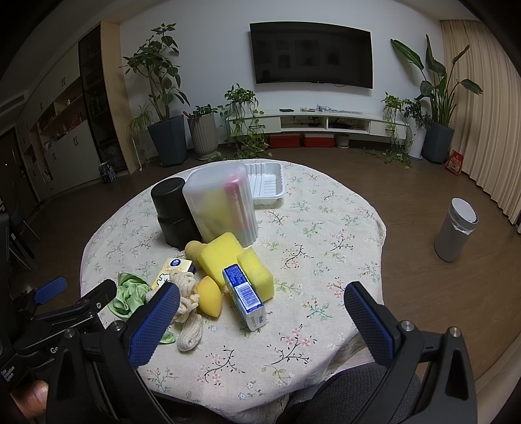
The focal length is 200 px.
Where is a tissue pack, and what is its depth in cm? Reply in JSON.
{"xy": [244, 295], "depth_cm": 22.0}
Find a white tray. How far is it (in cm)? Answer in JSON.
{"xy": [265, 183], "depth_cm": 52.9}
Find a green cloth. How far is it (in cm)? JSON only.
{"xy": [129, 295], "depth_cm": 20.3}
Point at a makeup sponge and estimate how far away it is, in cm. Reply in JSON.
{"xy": [208, 295], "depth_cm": 24.5}
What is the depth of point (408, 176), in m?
1.499
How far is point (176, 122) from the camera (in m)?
1.778
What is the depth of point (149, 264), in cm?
33.8
